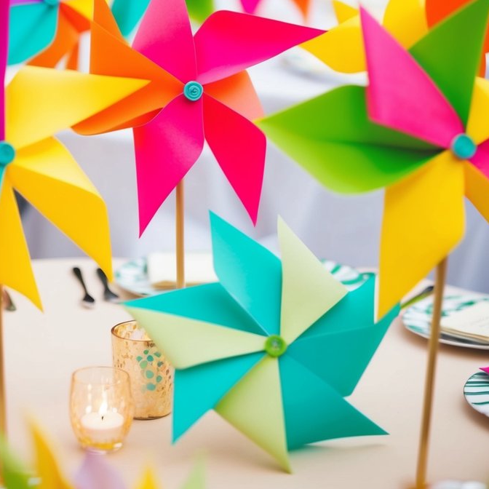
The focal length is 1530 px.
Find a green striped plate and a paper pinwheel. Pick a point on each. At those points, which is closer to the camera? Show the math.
Green striped plate: pixel (145, 288), depth ≈ 141.8 cm
Paper pinwheel: pixel (190, 90), depth ≈ 123.4 cm
Depths: 123.4 < 141.8
Closer: paper pinwheel
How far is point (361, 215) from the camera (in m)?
1.90
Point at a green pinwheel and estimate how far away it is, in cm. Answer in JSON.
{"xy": [267, 343], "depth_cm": 115.8}
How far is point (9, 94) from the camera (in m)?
1.12
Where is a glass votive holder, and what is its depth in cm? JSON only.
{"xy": [143, 370], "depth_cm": 118.5}
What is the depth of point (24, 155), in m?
1.11
